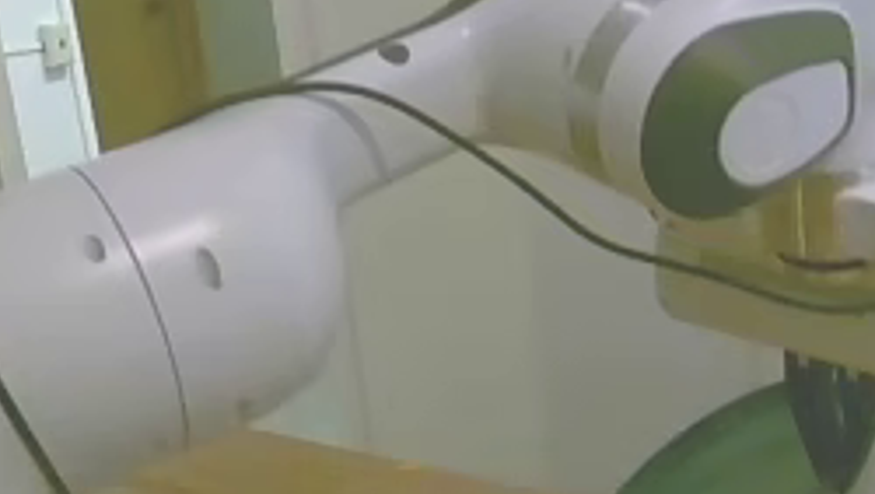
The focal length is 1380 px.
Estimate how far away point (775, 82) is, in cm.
54.2
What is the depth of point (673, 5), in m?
0.556
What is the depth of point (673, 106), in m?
0.538
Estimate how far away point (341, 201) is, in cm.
59.1
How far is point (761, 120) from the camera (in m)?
0.547
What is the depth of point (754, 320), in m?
0.718
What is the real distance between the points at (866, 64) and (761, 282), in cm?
15.0
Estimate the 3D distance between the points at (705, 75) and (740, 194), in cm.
5.4
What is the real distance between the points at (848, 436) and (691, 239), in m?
0.133
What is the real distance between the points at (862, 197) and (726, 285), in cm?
11.7
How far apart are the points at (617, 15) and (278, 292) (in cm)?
20.7
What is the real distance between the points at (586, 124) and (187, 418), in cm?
21.7
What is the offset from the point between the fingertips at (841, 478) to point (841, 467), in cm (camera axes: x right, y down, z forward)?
-0.6, -0.8, -1.8
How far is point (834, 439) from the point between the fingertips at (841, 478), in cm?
2.9
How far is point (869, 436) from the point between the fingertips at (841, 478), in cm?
3.7
